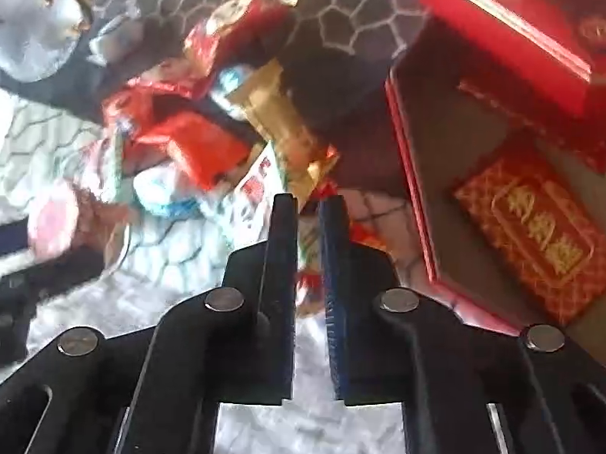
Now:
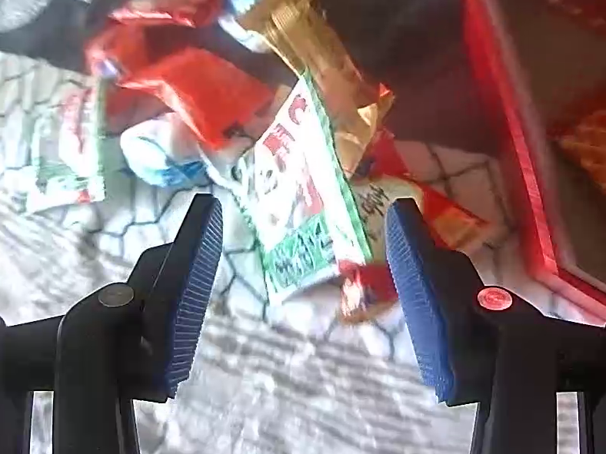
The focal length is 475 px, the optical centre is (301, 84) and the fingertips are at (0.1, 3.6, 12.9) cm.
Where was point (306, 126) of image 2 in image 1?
[271, 177]
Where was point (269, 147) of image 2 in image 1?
[245, 190]
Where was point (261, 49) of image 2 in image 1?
[241, 118]
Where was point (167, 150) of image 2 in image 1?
[171, 190]
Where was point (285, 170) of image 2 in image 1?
[256, 207]
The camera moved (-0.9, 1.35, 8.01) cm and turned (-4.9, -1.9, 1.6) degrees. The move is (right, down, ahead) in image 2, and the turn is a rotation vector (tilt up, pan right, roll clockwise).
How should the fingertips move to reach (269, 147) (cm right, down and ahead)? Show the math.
Same point in image 1: (245, 190)
Lens distortion: small
Without the rotation = (245, 190) rotated by (4.9, 1.9, -1.6) degrees = (264, 149)
Disparity in x = 264 - 269 = -5 px, too small to triangulate
Depth ≈ 17.5 cm
Right of the camera = (x - centre x) × depth / focal length = (269 - 301) × 17.5 / 475 = -1.2 cm
Down from the camera = (y - centre y) × depth / focal length = (147 - 84) × 17.5 / 475 = 2.3 cm
From the fingertips = (right, down, depth) - fingertips = (-1.2, 2.3, 17.5) - (0.1, 3.6, 12.9) = (-1.3, -1.3, 4.6) cm
Would closing now pinch that exact spot? no
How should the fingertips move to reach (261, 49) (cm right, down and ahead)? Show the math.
Same point in image 1: (241, 118)
Lens distortion: small
Without the rotation = (241, 118) rotated by (4.9, 1.9, -1.6) degrees = (257, 79)
Disparity in y = 79 - 49 = 30 px
Pixels from centre = 79 - 84 = -5 px
Depth = (focal length × move down - pixels from centre × move ahead) / disparity = (475 × 1.35 - (-5) × 8.01) / 30 = (641.25 - (-40.05)) / 30 = 681.3 / 30 = 22.7 cm
Right of the camera = (x - centre x) × depth / focal length = (261 - 301) × 22.7 / 475 = -1.9 cm
Down from the camera = (y - centre y) × depth / focal length = (49 - 84) × 22.7 / 475 = -1.7 cm
From the fingertips = (right, down, depth) - fingertips = (-1.9, -1.7, 22.7) - (0.1, 3.6, 12.9) = (-2.0, -5.3, 9.8) cm
Would closing now pinch that exact spot? no
